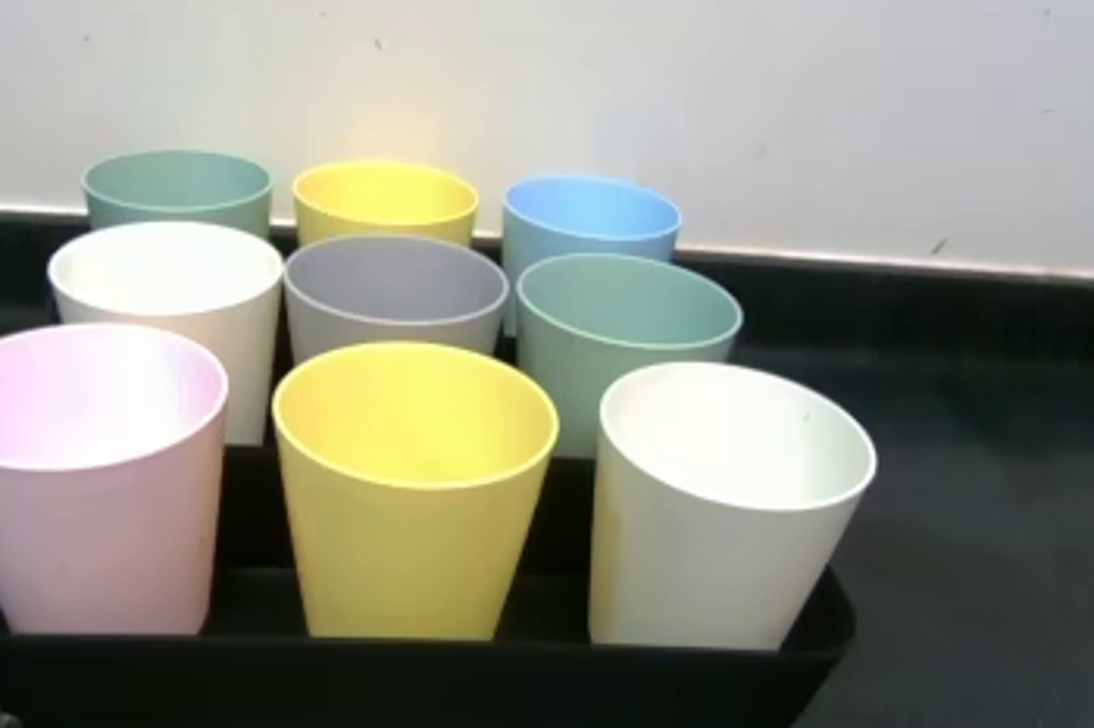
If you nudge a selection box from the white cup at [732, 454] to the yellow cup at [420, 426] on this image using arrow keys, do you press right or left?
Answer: left
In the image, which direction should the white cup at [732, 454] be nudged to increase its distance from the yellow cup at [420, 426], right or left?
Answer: right
